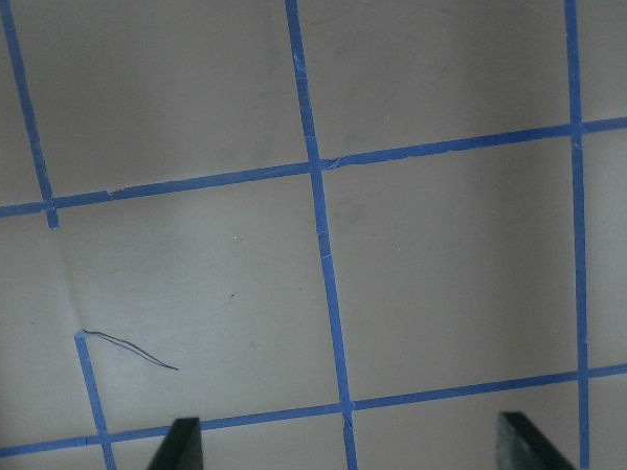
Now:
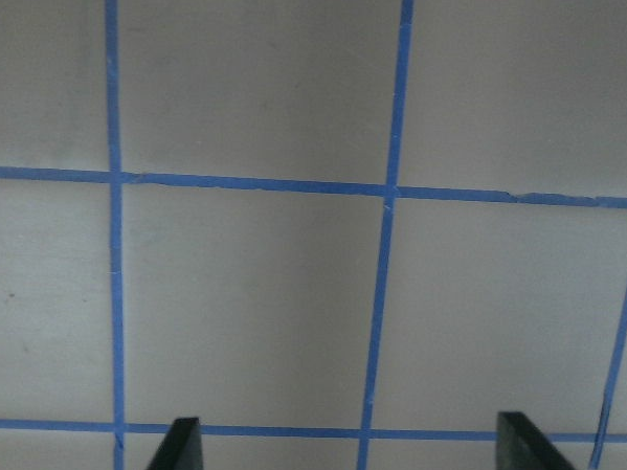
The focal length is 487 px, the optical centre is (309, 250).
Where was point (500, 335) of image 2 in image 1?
out of view
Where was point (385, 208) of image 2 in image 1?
[574, 147]
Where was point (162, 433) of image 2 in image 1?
[385, 406]
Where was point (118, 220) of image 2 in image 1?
[322, 206]
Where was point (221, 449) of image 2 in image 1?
[445, 413]
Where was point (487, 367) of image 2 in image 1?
out of view
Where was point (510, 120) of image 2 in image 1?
out of view
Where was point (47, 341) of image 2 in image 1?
[269, 334]
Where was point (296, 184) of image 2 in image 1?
[484, 139]
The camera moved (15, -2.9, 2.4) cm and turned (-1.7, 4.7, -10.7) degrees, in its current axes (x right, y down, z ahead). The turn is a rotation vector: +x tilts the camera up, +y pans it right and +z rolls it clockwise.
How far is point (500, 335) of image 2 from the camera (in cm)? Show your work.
Match in image 1: out of view, so can't triangulate
Estimated depth ≈ 46.4 cm
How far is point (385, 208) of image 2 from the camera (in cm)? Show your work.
Match in image 1: (574, 147)
Lens distortion: small
Without the rotation = (574, 147) rotated by (1.7, -4.7, 10.7) degrees = (541, 182)
Parallax in x = 541 − 385 = 156 px
Pixels from centre = 541 − 309 = 232 px
Depth = (focal length × move right − pixels from centre × move ahead) / parallax = (487 × 15 − 232 × 2.4) / 156 = (7305 − 556.8) / 156 = 6748.2 / 156 = 43.3 cm
